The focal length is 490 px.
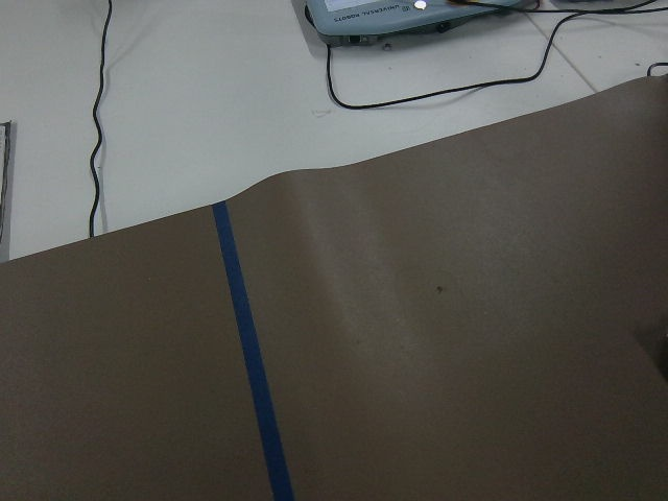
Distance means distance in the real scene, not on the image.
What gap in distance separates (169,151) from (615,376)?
1.500 feet

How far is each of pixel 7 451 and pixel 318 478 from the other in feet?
0.57

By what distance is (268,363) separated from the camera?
284 mm

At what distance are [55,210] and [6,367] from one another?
243 millimetres

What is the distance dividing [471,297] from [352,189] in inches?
4.47

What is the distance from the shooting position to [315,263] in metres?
0.32

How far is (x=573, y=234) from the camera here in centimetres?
31.5

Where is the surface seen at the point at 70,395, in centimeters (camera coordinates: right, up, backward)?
(-15.4, -8.3, -28.3)

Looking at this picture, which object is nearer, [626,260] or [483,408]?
[483,408]

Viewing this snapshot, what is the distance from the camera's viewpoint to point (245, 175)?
0.50m

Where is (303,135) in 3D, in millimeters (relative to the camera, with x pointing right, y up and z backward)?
(-34, 128, -524)

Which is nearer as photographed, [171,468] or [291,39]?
[171,468]

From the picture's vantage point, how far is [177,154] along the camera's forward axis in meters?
0.52

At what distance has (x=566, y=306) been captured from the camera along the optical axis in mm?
289

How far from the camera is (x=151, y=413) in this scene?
0.899ft

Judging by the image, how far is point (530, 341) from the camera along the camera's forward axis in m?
0.28

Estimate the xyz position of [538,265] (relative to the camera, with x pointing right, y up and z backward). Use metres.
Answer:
(0.128, -0.008, -0.305)

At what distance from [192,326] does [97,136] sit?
1.156ft

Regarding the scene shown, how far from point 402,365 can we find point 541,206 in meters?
0.15

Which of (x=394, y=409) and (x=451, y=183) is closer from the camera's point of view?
(x=394, y=409)

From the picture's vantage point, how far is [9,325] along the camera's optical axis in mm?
310

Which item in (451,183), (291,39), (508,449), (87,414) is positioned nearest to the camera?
(508,449)

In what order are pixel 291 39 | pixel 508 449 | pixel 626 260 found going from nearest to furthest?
pixel 508 449 < pixel 626 260 < pixel 291 39
